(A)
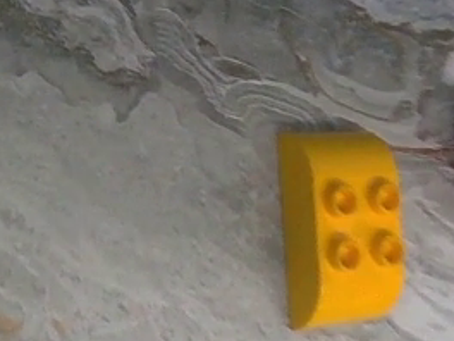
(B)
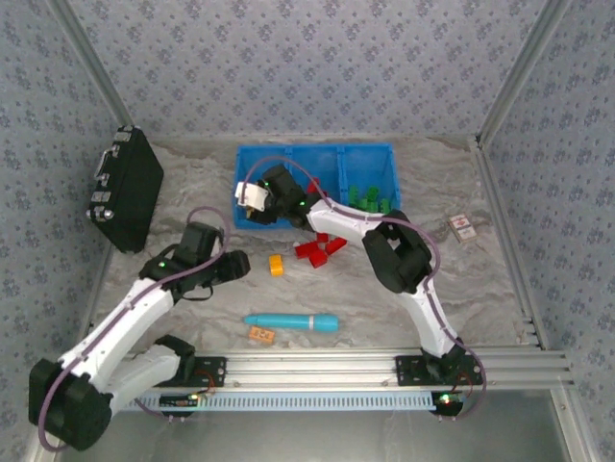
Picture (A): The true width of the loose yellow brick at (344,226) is 1.4 inches.
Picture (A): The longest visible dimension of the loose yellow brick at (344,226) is 2.4 inches.
